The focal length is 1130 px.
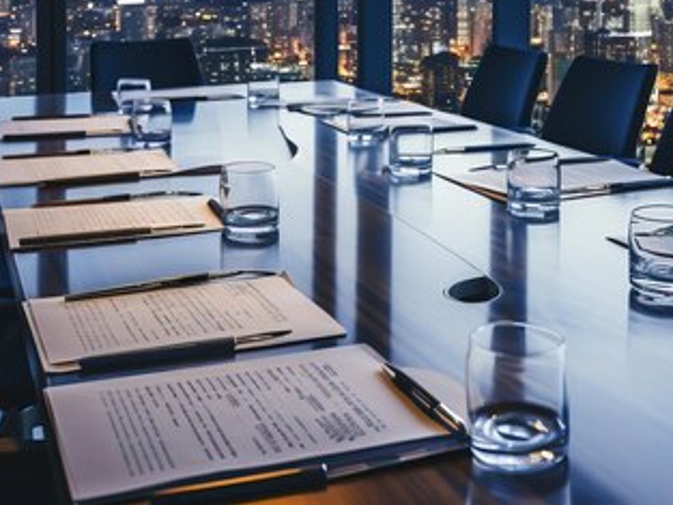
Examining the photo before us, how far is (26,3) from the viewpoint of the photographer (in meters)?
6.00

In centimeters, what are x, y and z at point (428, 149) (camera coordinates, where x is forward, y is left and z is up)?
(265, -22, 24)

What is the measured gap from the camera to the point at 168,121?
319 cm

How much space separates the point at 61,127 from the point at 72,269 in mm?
1769

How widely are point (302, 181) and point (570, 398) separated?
1.43 meters

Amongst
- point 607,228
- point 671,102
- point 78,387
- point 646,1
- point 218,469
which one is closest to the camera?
point 218,469

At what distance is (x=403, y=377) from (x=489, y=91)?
3.00 m

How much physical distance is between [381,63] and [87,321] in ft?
17.0

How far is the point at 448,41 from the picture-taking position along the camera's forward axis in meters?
6.16

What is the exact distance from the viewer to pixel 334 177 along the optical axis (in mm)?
2646

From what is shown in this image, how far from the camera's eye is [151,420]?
1.19 metres

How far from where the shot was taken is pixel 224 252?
1929 millimetres

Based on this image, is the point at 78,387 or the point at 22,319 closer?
the point at 78,387

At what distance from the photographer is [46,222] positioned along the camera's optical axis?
218 centimetres

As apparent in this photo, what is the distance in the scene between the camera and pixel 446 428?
3.78ft

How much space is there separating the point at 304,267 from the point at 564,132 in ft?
6.62

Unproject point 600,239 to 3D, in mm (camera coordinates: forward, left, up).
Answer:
(2005, -475, 23)

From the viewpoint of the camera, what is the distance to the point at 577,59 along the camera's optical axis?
3669 mm

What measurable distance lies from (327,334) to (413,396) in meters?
0.25

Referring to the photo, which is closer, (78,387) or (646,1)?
(78,387)

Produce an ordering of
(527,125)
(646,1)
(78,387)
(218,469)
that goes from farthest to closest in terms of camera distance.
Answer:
(646,1) > (527,125) > (78,387) > (218,469)

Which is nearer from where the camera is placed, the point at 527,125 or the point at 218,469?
the point at 218,469

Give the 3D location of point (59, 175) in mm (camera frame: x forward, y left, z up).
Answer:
(2681, 654, 184)
